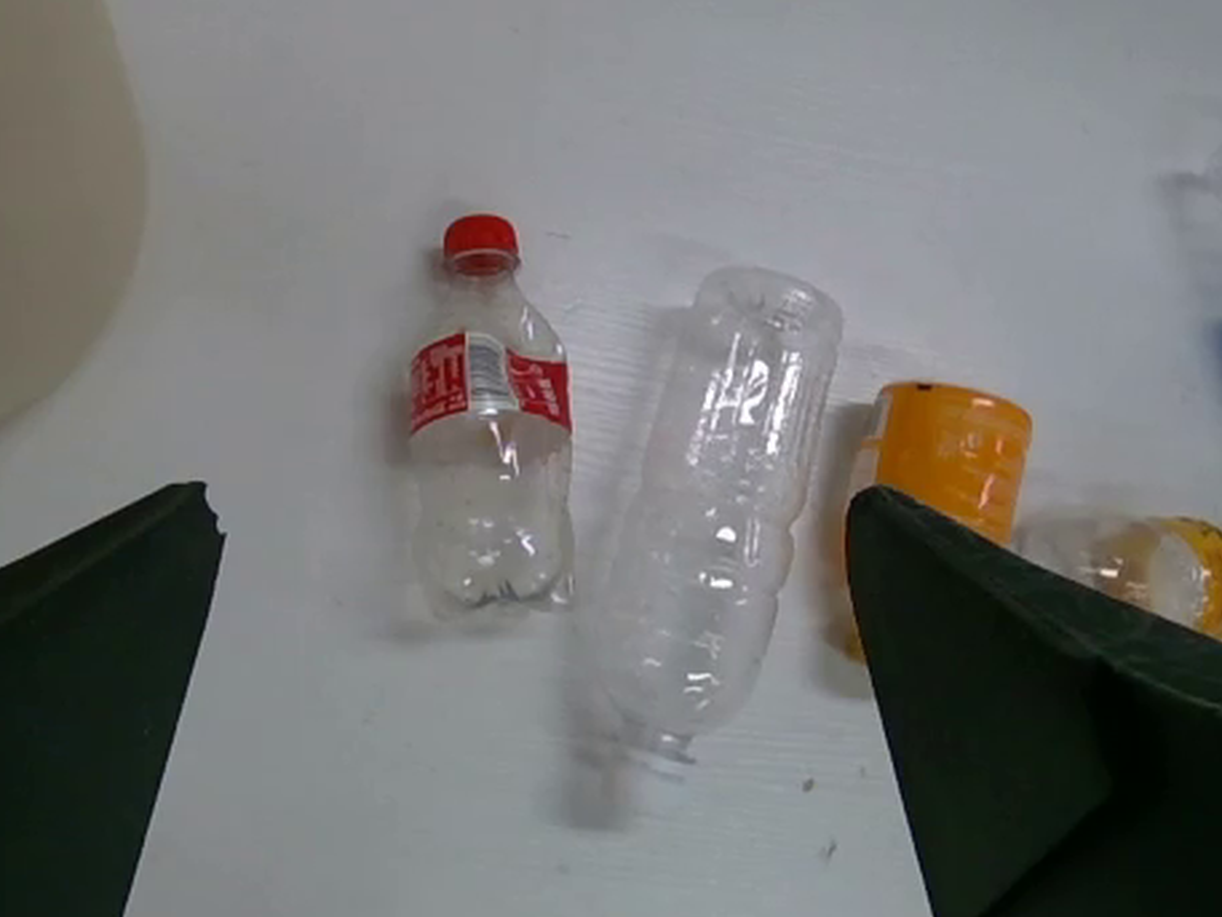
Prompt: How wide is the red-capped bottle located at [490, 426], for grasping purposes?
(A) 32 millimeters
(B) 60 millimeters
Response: B

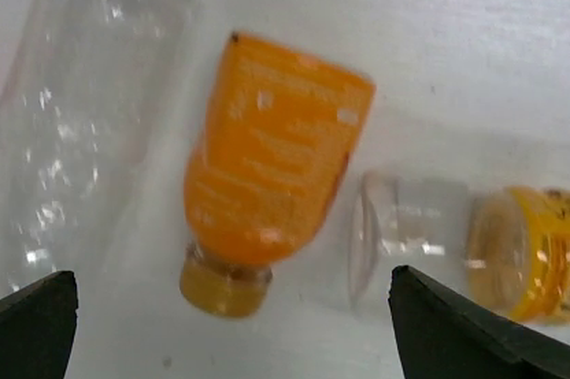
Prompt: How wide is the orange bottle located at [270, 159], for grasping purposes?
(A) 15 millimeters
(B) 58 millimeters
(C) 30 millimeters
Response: B

